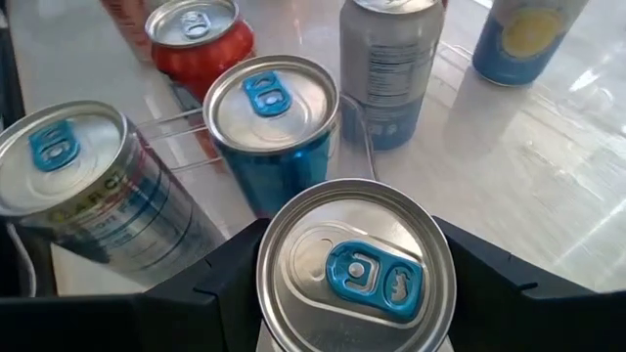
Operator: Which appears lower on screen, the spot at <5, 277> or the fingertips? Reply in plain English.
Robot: In the image, the spot at <5, 277> appears lower than the fingertips.
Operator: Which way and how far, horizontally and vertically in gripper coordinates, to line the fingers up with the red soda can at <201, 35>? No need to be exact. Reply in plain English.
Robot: The sideways and vertical offset from the gripper's axis to the red soda can at <201, 35> is 0.08 m to the left and 0.07 m up.
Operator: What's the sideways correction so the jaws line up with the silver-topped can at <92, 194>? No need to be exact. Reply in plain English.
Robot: 0.08 m to the left to line up with the silver-topped can at <92, 194>.
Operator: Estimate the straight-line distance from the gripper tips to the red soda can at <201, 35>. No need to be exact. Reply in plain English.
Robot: 0.14 m.
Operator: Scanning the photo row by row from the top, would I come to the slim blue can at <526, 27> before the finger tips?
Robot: Yes.
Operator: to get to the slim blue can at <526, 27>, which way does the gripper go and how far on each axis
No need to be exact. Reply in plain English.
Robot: Travel 0.16 m to the right, 0.08 m up and 0.19 m forward.
